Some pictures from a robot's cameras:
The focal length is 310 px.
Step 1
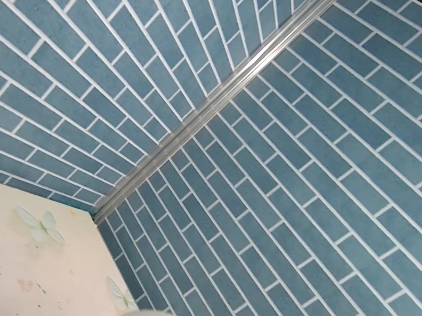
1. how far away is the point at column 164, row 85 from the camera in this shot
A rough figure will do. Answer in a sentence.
The scene depth at the point at column 164, row 85 is 68 centimeters.
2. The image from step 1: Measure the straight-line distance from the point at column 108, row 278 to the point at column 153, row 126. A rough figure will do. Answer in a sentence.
Measured in 3D, the distance from the point at column 108, row 278 to the point at column 153, row 126 is 35 centimeters.
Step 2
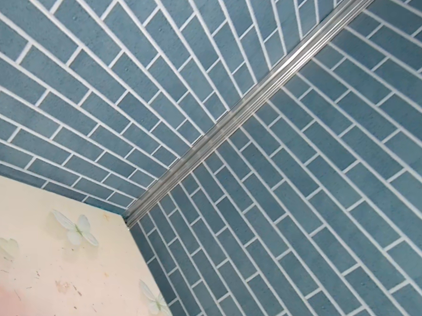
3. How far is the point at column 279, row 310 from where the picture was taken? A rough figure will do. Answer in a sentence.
In camera coordinates, the point at column 279, row 310 has a depth of 65 centimeters.
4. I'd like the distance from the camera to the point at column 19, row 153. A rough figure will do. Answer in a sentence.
The point at column 19, row 153 sits 51 centimeters from the camera.
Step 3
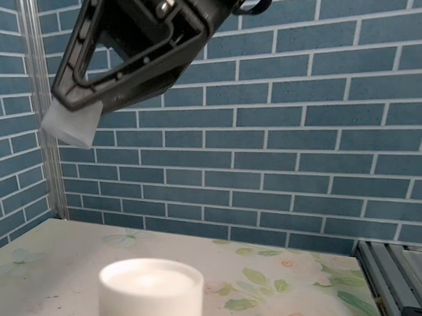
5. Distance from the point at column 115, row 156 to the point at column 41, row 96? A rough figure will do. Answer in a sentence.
The point at column 41, row 96 and the point at column 115, row 156 are 23 centimeters apart.
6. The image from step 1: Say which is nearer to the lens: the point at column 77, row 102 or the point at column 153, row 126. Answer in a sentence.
Comparing how far the point at column 77, row 102 and the point at column 153, row 126 are from the camera, the nearer is the point at column 77, row 102.
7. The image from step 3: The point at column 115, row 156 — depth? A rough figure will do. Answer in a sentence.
By my estimate, the point at column 115, row 156 is 74 centimeters from the camera.
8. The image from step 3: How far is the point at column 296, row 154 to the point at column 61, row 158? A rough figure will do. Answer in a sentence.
The segment joining the point at column 296, row 154 and the point at column 61, row 158 has a length of 57 centimeters.
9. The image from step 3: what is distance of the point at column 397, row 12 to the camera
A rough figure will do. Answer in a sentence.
Measured from the camera, the point at column 397, row 12 is 60 centimeters away.
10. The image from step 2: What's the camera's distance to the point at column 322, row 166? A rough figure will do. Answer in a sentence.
The depth of the point at column 322, row 166 is 72 centimeters.
